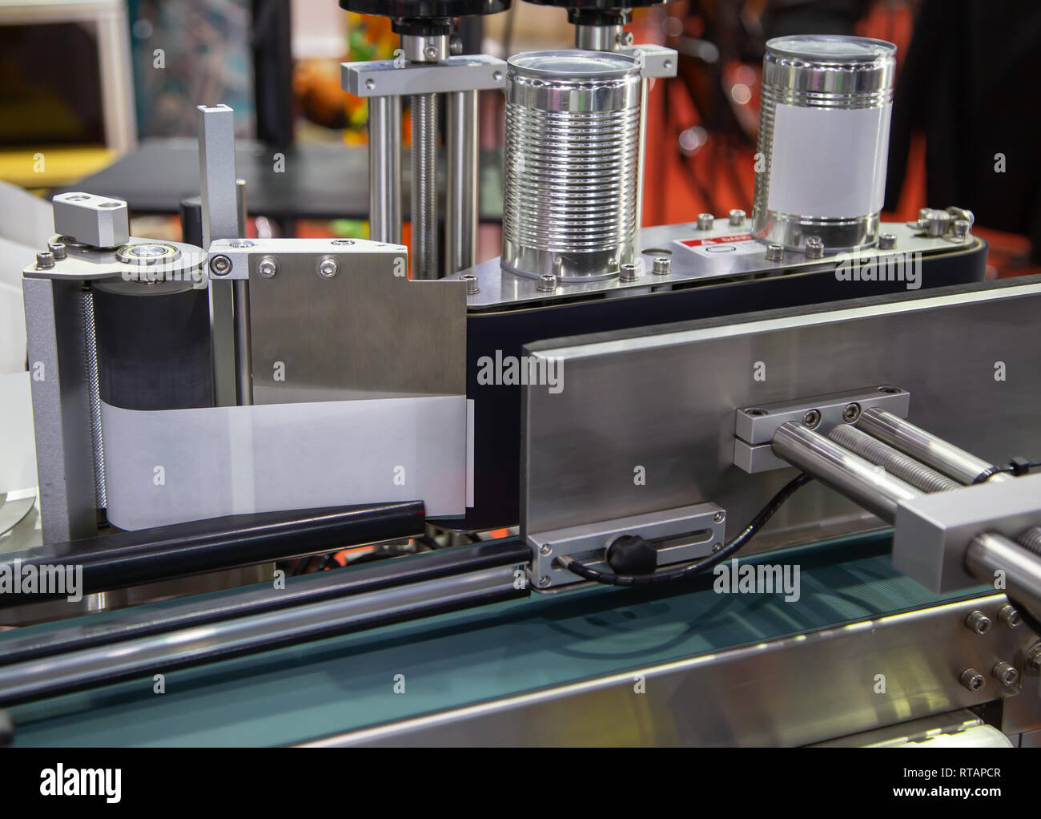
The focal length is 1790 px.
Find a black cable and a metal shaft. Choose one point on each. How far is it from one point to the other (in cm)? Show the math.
Black cable: at (691, 566), depth ≈ 90.9 cm
Metal shaft: at (424, 186), depth ≈ 99.3 cm
Gap across the image ≈ 24.7 cm
Depth gap = 99.3 - 90.9 = 8.4 cm
Distance = √(gap across the image² + depth gap²) = √(24.7² + 8.4²) = 26.1 cm
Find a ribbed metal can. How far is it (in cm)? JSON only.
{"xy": [571, 163], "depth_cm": 92.0}
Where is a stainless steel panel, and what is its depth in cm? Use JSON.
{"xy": [746, 689], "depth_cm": 87.5}
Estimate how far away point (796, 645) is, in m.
0.88
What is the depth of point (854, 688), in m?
0.90
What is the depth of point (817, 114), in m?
0.97
